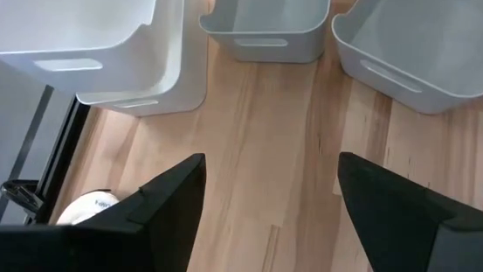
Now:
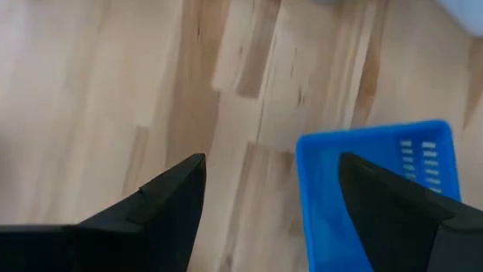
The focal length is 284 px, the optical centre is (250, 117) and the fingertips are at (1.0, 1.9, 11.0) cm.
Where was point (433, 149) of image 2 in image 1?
out of view
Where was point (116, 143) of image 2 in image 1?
[254, 239]
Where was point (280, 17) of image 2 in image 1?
[391, 129]
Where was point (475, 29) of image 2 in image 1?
out of view
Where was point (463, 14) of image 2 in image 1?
out of view
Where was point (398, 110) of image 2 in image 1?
out of view
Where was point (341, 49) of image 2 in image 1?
[457, 154]
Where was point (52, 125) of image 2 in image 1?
[206, 222]
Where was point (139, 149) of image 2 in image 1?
[272, 245]
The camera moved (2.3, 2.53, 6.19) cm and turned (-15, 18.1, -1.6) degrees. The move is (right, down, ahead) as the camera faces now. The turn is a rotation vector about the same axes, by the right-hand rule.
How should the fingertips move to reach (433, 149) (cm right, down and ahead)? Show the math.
In image 1: out of view, so can't triangulate
Depth ≈ 22.0 cm
Right of the camera ≈ 14.4 cm
Down from the camera ≈ 2.4 cm
Offset = (right, down, depth) − fingertips = (14.4, 2.4, 22.0) − (1.0, 1.9, 11.0) = (13.4, 0.5, 11.0) cm
Would closing now pinch that exact spot? no
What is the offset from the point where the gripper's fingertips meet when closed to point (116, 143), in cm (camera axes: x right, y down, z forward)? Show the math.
In image 1: (254, 239)
Lens distortion: small
Corrected for the turn = (254, 239) rotated by (15, -18.1, 1.6) degrees = (162, 160)
Disparity in x = 162 − 116 = 46 px
Pixels from centre = 162 − 250 = -88 px
Depth = (focal length × move right − pixels from centre × move ahead) ÷ disparity = (284 × 2.3 − (-88) × 6.19) ÷ 46 = (653.2 − (-544.72)) ÷ 46 = 1197.92 ÷ 46 = 26.0 cm
Right of the camera = (x − centre x) × depth ÷ focal length = (116 − 250) × 26.0 ÷ 284 = -12.3 cm
Down from the camera = (y − centre y) × depth ÷ focal length = (143 − 117) × 26.0 ÷ 284 = 2.4 cm
Offset = (right, down, depth) − fingertips = (-12.3, 2.4, 26.0) − (1.0, 1.9, 11.0) = (-13.3, 0.5, 15.0) cm
Would closing now pinch that exact spot? no
